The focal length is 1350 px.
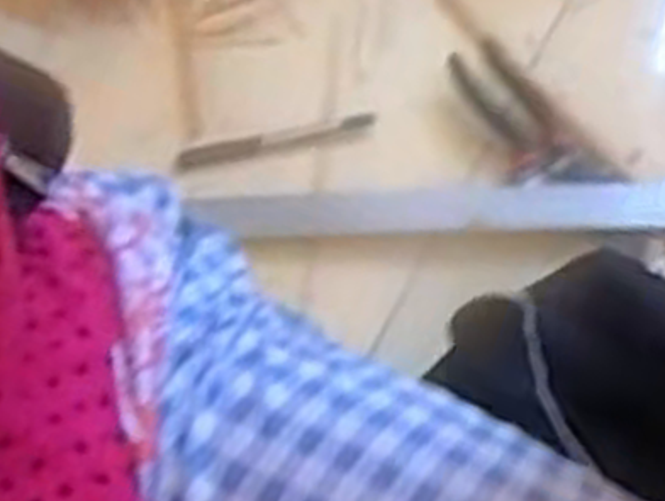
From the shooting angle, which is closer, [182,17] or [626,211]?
[626,211]

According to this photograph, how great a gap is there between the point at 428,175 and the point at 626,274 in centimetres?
16.6

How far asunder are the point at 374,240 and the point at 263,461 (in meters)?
0.483

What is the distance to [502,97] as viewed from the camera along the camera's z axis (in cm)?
94.4

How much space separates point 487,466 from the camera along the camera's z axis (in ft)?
1.377

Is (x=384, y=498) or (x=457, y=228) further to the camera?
(x=457, y=228)

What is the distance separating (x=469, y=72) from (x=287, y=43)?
136 mm

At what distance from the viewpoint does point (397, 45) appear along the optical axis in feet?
3.187

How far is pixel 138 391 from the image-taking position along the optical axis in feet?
1.464

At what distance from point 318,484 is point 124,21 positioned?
658mm

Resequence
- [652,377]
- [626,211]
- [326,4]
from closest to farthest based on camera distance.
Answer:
[652,377]
[626,211]
[326,4]

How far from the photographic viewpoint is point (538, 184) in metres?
0.902

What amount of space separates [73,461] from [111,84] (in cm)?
60.4

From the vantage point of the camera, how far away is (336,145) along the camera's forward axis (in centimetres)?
94.3

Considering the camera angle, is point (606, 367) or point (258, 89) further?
point (258, 89)

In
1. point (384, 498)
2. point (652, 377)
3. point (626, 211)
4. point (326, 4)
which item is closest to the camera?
point (384, 498)

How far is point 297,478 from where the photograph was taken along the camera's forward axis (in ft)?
1.373

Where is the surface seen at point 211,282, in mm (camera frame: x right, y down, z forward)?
(-46, 12, 512)

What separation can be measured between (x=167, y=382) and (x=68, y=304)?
4.1 centimetres

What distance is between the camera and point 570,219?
2.922 feet

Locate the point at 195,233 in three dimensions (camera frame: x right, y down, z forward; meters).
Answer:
(-0.054, -0.007, 0.536)

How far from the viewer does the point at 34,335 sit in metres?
0.431

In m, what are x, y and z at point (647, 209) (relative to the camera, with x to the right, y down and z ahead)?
(0.207, -0.027, 0.883)
